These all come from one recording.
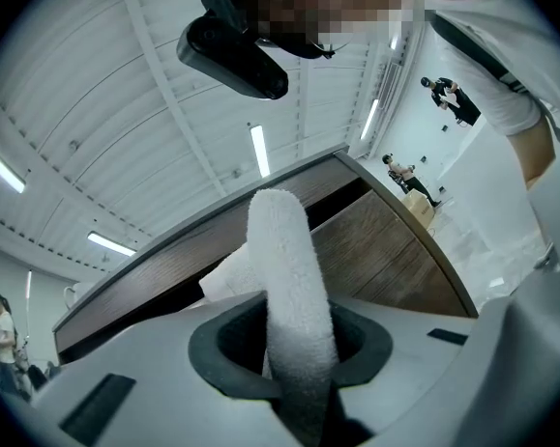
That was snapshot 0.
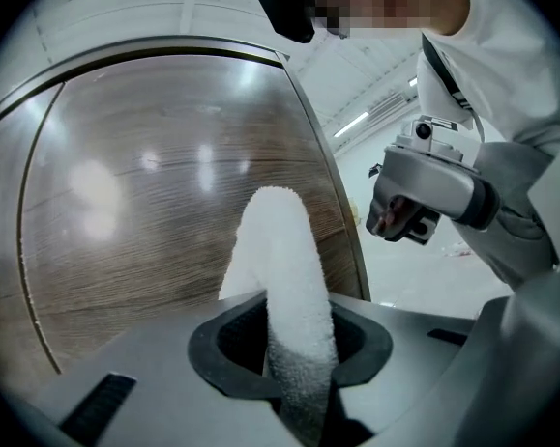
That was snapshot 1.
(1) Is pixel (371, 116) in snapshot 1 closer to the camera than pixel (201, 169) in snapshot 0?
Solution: Nope.
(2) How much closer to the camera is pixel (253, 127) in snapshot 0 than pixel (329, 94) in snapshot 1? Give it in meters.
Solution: 0.75 metres.
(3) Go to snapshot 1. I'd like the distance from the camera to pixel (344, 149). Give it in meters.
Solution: 5.64 metres.
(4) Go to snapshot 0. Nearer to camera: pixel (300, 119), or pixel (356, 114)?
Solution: Pixel (300, 119).
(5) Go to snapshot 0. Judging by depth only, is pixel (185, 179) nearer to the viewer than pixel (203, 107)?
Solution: Nope.
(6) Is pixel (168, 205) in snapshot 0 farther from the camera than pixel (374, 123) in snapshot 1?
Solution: Nope.
